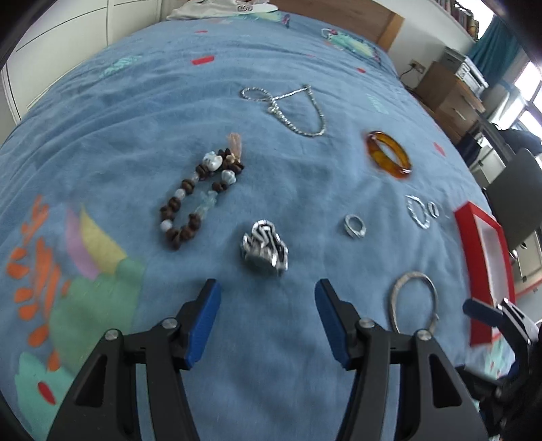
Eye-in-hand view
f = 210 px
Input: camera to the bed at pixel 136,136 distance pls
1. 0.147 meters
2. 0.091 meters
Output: 1
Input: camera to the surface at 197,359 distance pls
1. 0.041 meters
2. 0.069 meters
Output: 2
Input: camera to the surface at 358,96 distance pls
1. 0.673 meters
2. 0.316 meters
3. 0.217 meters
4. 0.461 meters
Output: 2
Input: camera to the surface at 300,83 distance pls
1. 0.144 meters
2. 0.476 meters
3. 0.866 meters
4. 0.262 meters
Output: 4
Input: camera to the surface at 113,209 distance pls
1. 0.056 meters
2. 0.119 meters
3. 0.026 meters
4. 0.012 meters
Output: 2
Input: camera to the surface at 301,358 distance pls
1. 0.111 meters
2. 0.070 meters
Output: 1
